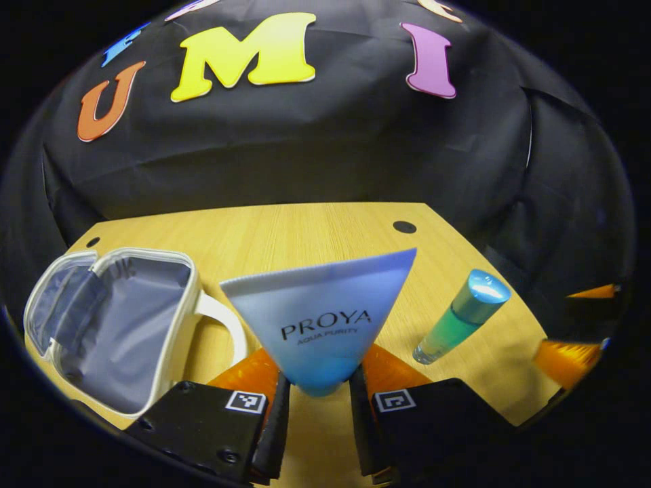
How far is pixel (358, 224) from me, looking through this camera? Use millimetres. Around 428 mm
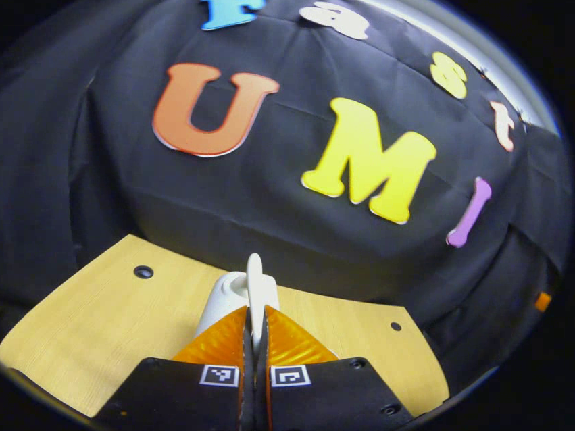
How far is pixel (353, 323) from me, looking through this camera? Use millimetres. Around 528 mm
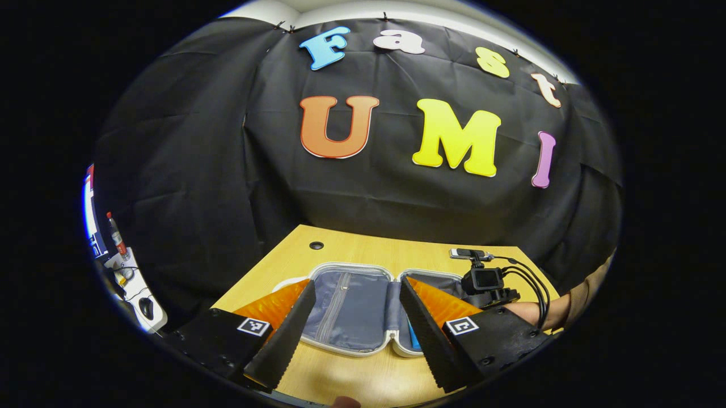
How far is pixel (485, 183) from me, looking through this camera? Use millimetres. Around 552 mm
